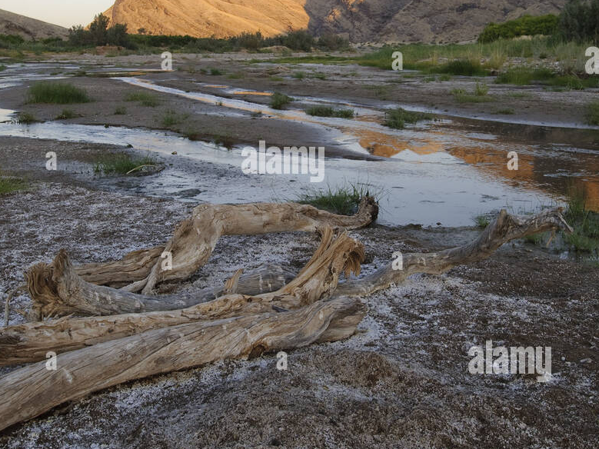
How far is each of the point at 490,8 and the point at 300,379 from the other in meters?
78.1

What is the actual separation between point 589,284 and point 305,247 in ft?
6.82

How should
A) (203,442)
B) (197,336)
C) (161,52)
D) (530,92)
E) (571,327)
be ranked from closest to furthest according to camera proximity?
(203,442)
(197,336)
(571,327)
(530,92)
(161,52)

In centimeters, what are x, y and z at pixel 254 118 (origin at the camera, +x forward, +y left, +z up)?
(1345, 97, 226)

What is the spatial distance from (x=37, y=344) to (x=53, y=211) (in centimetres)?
338

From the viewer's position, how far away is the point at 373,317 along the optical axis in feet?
12.7

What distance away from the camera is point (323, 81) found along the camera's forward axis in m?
23.1

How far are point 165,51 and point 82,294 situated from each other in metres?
46.1

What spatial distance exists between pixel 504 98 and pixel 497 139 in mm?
4920

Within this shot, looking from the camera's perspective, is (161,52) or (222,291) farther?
(161,52)

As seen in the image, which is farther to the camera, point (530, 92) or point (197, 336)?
point (530, 92)

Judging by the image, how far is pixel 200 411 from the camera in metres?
2.78

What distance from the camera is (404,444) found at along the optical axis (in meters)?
2.56

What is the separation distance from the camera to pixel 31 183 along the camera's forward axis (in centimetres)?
726

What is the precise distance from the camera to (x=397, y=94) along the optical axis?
721 inches

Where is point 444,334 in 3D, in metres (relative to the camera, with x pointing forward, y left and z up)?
(3.70, -0.83, -0.62)

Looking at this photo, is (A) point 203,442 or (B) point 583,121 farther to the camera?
(B) point 583,121

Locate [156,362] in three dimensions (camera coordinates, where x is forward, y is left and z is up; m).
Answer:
(3.03, 0.68, -0.65)

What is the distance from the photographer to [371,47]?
59175mm

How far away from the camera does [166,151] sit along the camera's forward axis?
33.2 ft

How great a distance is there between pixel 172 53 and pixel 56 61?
10.3 metres

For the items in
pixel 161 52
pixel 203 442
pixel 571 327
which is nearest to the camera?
pixel 203 442

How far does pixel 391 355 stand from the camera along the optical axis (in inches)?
133
